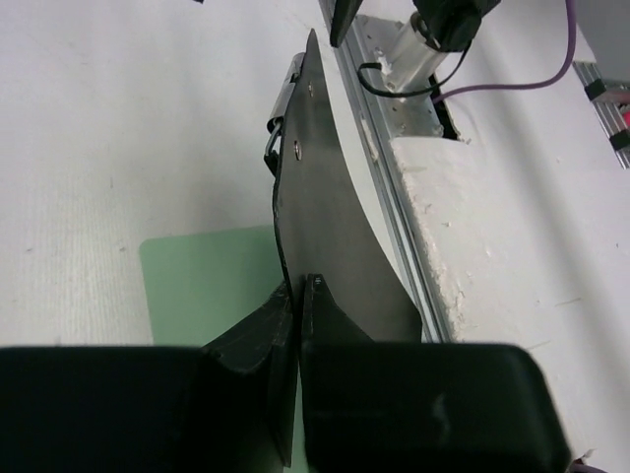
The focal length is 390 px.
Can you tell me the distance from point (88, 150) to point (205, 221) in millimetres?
116

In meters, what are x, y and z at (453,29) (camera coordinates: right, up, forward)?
(0.144, 0.225, 0.405)

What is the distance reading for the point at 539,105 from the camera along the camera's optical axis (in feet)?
2.148

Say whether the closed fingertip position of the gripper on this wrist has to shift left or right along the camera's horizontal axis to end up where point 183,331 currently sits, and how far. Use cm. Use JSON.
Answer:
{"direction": "left", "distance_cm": 10.3}

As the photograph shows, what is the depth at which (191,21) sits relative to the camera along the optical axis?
0.424 metres

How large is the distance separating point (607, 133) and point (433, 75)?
1.364ft

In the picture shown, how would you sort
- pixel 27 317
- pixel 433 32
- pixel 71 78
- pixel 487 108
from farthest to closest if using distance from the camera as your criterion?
1. pixel 487 108
2. pixel 433 32
3. pixel 71 78
4. pixel 27 317

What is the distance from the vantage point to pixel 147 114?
364 mm

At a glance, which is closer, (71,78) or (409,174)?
(71,78)

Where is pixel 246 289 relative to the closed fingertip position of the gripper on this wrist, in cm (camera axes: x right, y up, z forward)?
(-5.8, -2.6, 19.4)

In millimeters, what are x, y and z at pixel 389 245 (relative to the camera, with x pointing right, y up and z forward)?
(79, -5, 428)

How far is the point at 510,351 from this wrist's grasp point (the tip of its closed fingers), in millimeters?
116

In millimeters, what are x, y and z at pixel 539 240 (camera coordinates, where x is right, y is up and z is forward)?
(307, 1, 527)

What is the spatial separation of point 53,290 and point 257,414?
29.9 centimetres

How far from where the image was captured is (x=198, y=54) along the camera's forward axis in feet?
1.352

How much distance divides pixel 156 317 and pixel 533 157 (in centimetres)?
57.8

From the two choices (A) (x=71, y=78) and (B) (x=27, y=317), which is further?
(A) (x=71, y=78)

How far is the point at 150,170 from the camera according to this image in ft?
1.135

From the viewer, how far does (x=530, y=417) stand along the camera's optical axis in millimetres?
31

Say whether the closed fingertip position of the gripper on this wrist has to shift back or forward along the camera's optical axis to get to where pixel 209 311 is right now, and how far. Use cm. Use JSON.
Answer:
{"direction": "forward", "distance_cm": 17.4}

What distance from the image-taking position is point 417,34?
0.445m

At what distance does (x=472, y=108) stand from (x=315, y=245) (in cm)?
50.6

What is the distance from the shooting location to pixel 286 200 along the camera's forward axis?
14.8cm

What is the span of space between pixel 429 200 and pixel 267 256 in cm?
22.0

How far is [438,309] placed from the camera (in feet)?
1.390

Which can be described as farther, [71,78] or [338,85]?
[338,85]

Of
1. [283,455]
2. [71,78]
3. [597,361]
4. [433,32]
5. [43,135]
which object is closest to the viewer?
[283,455]
